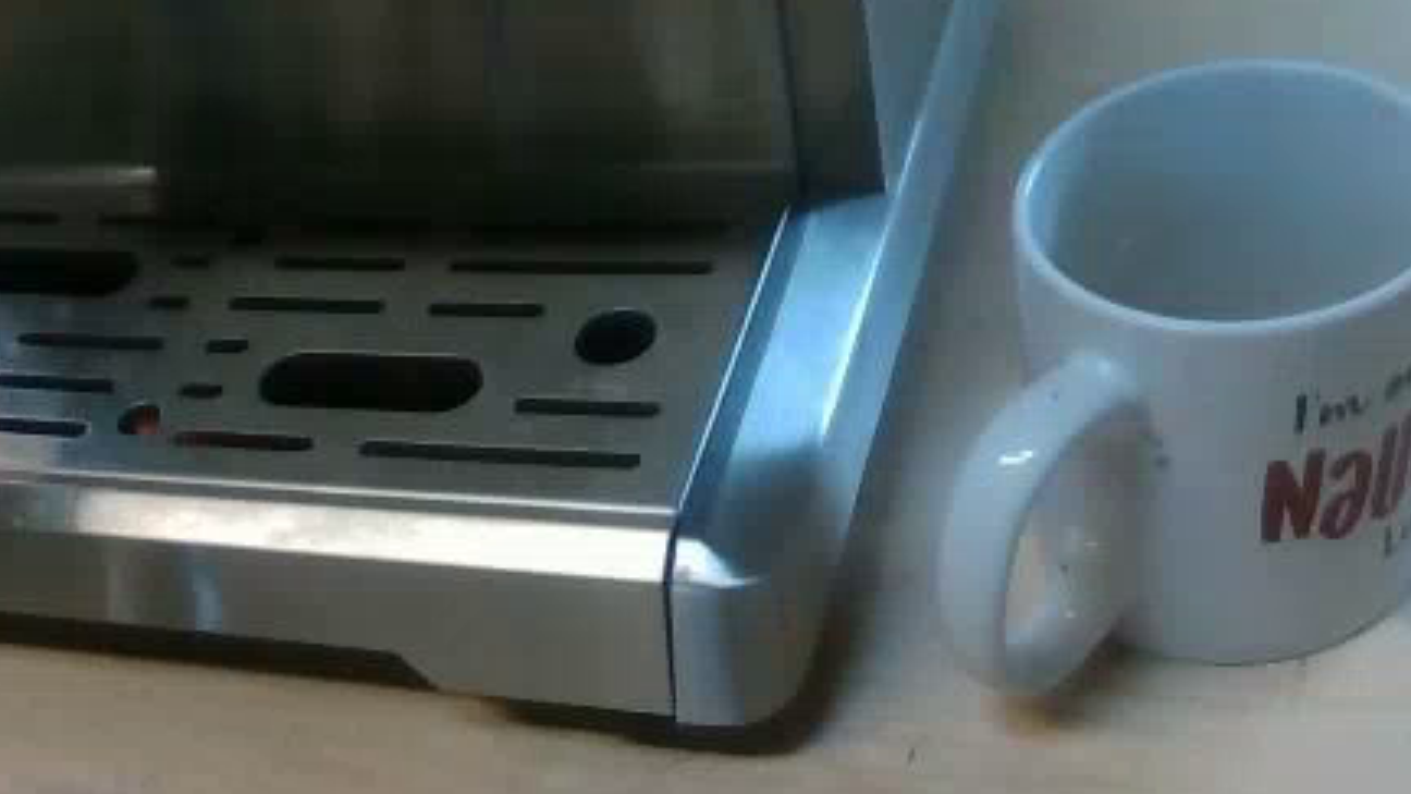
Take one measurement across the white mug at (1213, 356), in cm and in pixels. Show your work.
True size ≈ 12.2 cm
Opposite edges: (1168, 659), (1257, 61)
Size in the image = √((1257 - 1168)² + (659 - 61)²) = 605 px
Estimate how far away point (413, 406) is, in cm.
47.1
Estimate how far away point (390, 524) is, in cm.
43.3
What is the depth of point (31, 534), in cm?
46.9
